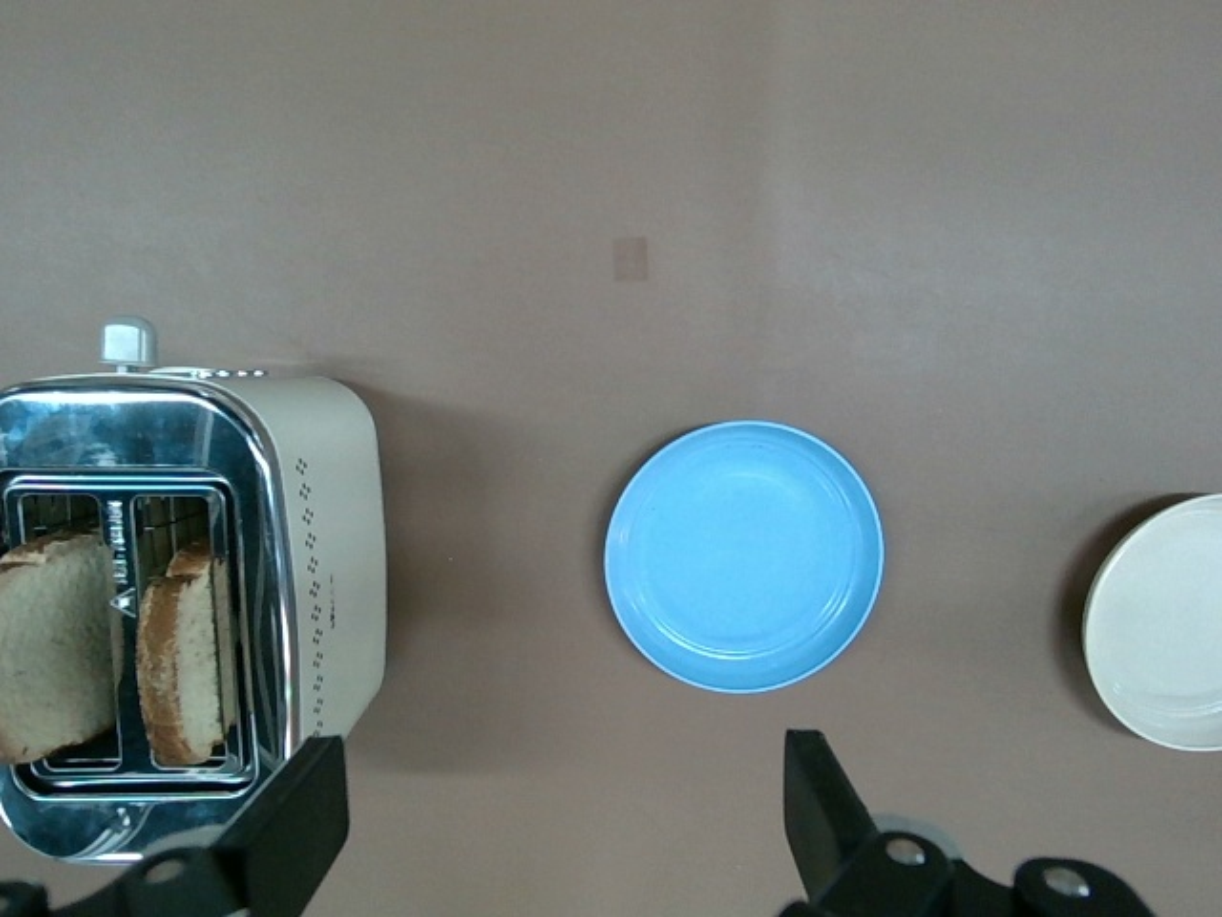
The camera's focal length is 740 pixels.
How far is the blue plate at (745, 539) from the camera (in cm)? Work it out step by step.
Physical size ≈ 19.9 cm
Edges: (606, 556), (883, 556)
Size in the image = 883 - 606 = 277 px
Depth = focal length · physical size / size in the image = 740 · 19.9 / 277 = 53.2 cm
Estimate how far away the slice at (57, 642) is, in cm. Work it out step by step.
Physical size ≈ 10.2 cm
Edges: (57, 535), (57, 749)
Size in the image = 749 - 535 = 214 px
Depth = focal length · physical size / size in the image = 740 · 10.2 / 214 = 35.3 cm
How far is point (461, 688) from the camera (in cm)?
55.8
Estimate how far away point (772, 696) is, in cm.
56.5
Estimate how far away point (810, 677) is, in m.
0.563
